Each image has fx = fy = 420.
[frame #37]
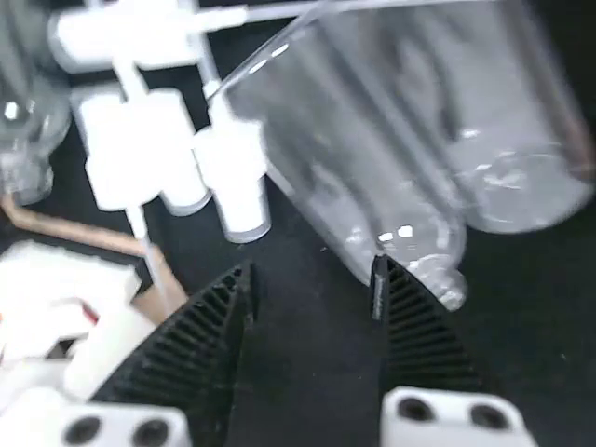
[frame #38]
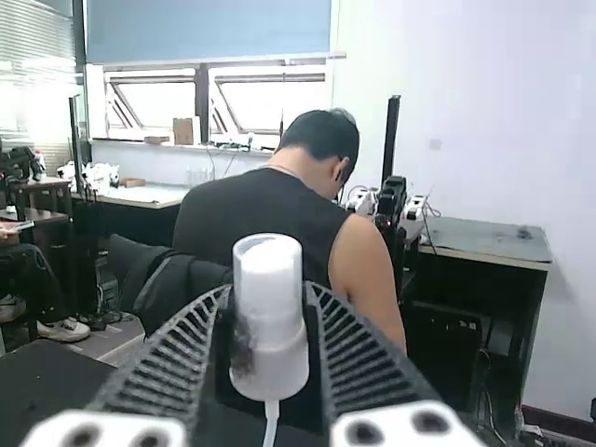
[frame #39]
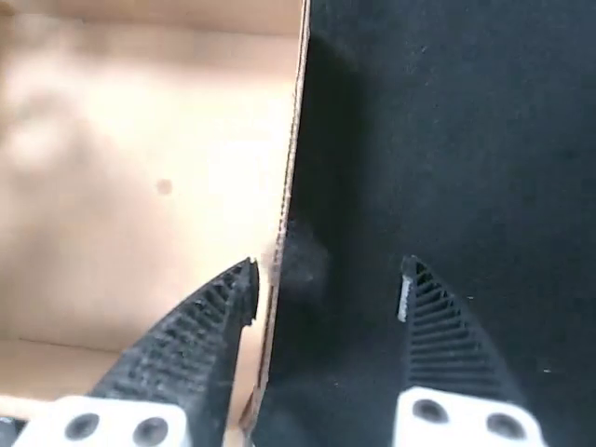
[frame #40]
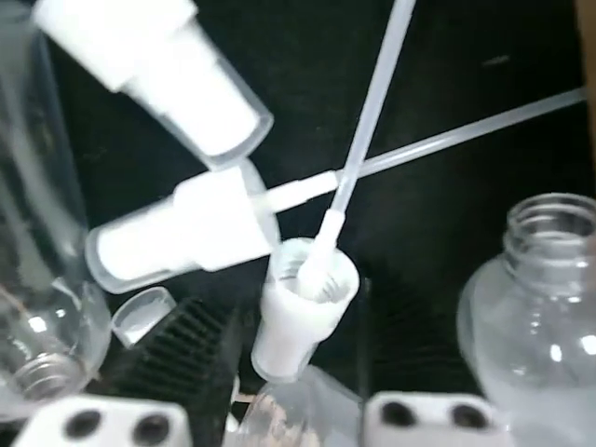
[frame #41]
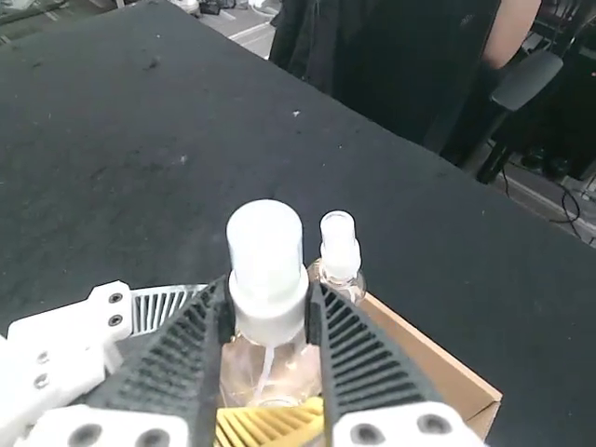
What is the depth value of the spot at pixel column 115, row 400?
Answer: Along the camera's viewing axis, the spot at pixel column 115, row 400 is 0.08 metres out.
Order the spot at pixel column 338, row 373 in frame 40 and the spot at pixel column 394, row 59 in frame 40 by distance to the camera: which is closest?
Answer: Depth-wise, of the spot at pixel column 338, row 373 in frame 40 and the spot at pixel column 394, row 59 in frame 40, the nearer is the spot at pixel column 394, row 59 in frame 40.
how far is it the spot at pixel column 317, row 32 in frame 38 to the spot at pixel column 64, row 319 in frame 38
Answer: Taking depth into account, the spot at pixel column 317, row 32 in frame 38 and the spot at pixel column 64, row 319 in frame 38 are 1.70 metres apart.
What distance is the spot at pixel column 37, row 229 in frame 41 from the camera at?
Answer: The depth of the spot at pixel column 37, row 229 in frame 41 is 0.36 metres.
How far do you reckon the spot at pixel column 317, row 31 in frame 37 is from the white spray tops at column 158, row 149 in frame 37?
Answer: Between the spot at pixel column 317, row 31 in frame 37 and the white spray tops at column 158, row 149 in frame 37, the distance is 0.07 metres.
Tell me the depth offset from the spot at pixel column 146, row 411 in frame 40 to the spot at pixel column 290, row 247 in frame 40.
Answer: Along the optical axis, the spot at pixel column 290, row 247 in frame 40 is offset behind the spot at pixel column 146, row 411 in frame 40 by 0.03 metres.
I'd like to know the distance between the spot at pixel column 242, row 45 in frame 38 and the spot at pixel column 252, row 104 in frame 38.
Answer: Taking depth into account, the spot at pixel column 242, row 45 in frame 38 and the spot at pixel column 252, row 104 in frame 38 are 0.27 metres apart.
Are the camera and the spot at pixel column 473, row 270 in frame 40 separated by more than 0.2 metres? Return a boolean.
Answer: false
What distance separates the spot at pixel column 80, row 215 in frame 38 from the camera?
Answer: The camera sees the spot at pixel column 80, row 215 in frame 38 at a depth of 2.04 metres.
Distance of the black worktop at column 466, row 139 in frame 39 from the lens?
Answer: From the lens, the black worktop at column 466, row 139 in frame 39 is about 0.17 metres away.
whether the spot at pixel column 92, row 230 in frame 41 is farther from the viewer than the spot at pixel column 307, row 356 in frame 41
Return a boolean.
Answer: true
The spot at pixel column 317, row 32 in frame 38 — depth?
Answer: The camera's distance to the spot at pixel column 317, row 32 in frame 38 comes out to 1.80 metres.
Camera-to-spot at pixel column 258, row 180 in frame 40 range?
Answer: The spot at pixel column 258, row 180 in frame 40 is at a depth of 0.10 metres.
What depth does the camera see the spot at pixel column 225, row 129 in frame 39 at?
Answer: The camera is separated from the spot at pixel column 225, row 129 in frame 39 by 0.18 metres.
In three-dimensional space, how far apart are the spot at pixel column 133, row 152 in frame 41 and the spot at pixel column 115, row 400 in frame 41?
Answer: The spot at pixel column 133, row 152 in frame 41 and the spot at pixel column 115, row 400 in frame 41 sit about 0.38 metres from each other.
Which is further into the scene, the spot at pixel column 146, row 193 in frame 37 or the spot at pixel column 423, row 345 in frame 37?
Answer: Between the spot at pixel column 146, row 193 in frame 37 and the spot at pixel column 423, row 345 in frame 37, the one lying at greater depth is the spot at pixel column 146, row 193 in frame 37.
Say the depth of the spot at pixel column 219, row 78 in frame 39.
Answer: The spot at pixel column 219, row 78 in frame 39 is at a depth of 0.18 metres.
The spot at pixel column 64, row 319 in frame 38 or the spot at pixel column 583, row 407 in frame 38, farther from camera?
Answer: When the spot at pixel column 64, row 319 in frame 38 and the spot at pixel column 583, row 407 in frame 38 are compared by camera distance, the farther is the spot at pixel column 64, row 319 in frame 38.
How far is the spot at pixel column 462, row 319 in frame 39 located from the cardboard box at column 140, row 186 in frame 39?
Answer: The spot at pixel column 462, row 319 in frame 39 and the cardboard box at column 140, row 186 in frame 39 sit about 0.13 metres from each other.
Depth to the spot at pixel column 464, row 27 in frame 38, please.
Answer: The distance from the camera to the spot at pixel column 464, row 27 in frame 38 is 1.53 metres.
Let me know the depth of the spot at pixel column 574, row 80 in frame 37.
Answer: The photo places the spot at pixel column 574, row 80 in frame 37 at a depth of 0.15 metres.
